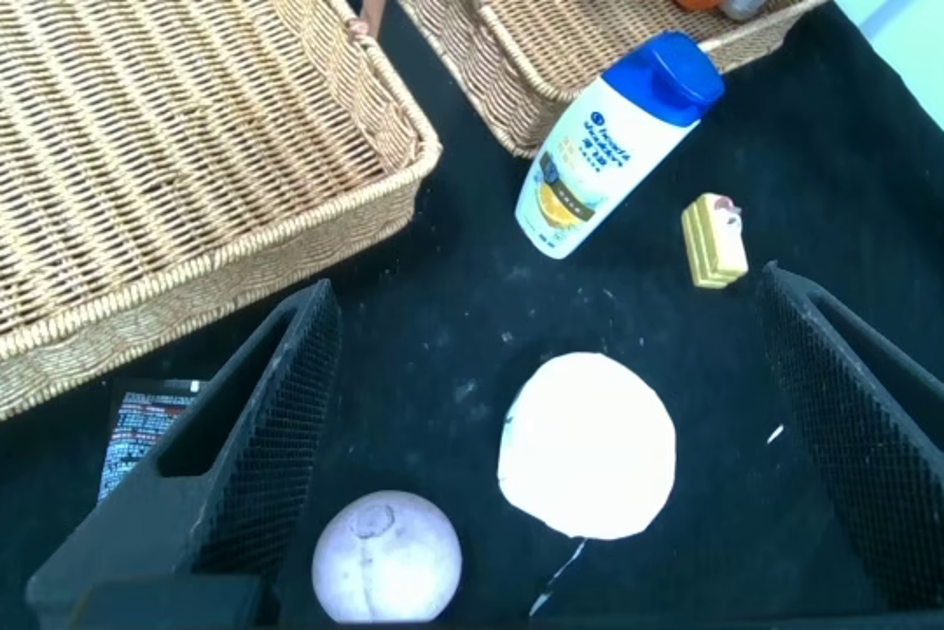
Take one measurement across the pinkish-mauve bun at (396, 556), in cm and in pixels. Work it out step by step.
Real size: about 6.7 cm
Endpoints: (313, 558), (459, 555)
Apparent size = sqrt((459 - 313)^2 + (558 - 555)^2) = 146 px
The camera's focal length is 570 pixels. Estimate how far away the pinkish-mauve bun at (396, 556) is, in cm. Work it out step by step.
Distance from the camera = focal length * real size / apparent size = 570 * 6.7 / 146 = 26.2 cm
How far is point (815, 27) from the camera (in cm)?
63.6
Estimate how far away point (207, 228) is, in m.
0.32
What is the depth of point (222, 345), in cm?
30.3
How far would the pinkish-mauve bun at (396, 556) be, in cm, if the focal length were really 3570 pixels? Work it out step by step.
Distance from the camera = focal length * real size / apparent size = 3570 * 6.7 / 146 = 163.8 cm
